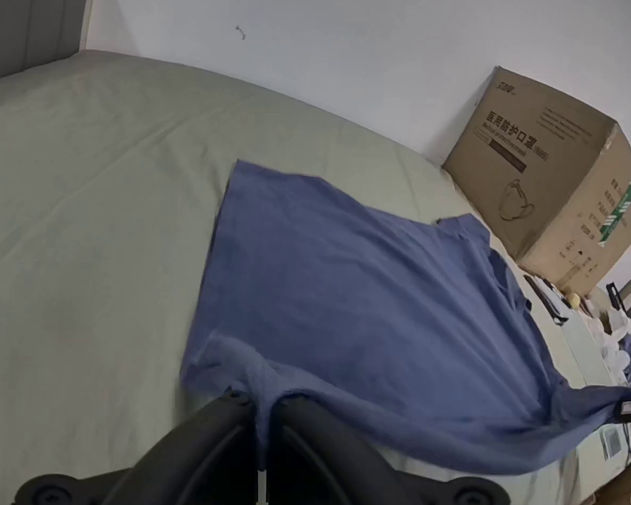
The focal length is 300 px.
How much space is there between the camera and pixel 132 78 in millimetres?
593

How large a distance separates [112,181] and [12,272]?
0.174 metres

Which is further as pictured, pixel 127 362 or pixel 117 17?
pixel 117 17

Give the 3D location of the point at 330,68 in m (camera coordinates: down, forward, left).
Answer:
(-0.635, 0.936, -0.072)

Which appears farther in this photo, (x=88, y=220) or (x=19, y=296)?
(x=88, y=220)

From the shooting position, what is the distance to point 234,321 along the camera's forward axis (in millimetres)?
252

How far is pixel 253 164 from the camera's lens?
45.5cm

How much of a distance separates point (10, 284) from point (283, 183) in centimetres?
37.1

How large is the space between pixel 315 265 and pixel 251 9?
940mm

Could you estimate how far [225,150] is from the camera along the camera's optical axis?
1.549 feet

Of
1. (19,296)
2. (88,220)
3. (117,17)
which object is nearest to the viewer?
(19,296)

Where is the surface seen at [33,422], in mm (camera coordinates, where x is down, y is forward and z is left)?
(116, 117, 177)

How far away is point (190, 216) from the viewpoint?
1.064 ft

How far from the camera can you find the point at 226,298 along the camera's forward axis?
26.6 centimetres

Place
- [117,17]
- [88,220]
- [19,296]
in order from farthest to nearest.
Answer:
[117,17], [88,220], [19,296]

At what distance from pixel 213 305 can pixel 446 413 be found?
25.5 cm

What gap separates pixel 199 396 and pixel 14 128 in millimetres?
501

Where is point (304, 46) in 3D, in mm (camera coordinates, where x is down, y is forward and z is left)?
(-694, 878, 12)

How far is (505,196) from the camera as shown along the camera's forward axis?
2.775 feet

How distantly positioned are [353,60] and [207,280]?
982 mm

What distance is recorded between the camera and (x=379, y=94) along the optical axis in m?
1.008

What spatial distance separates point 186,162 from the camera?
402mm
